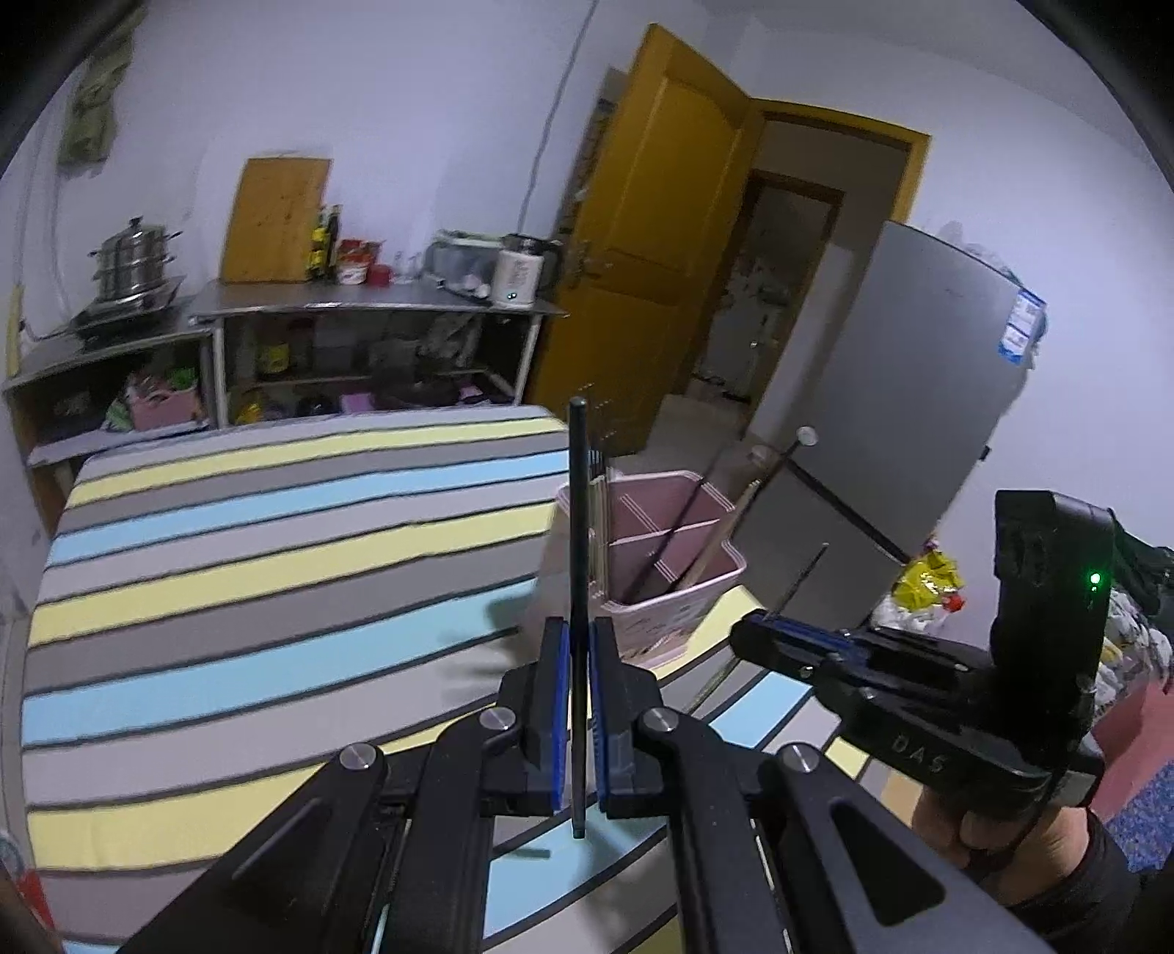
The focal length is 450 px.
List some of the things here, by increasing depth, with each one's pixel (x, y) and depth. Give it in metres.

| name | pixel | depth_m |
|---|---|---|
| pink basket | [651, 630] | 0.333 |
| gray refrigerator | [934, 343] | 0.799 |
| wooden cutting board | [277, 203] | 0.932 |
| yellow plastic bag | [933, 578] | 1.056 |
| red cup | [380, 274] | 1.255 |
| wooden door | [656, 218] | 1.492 |

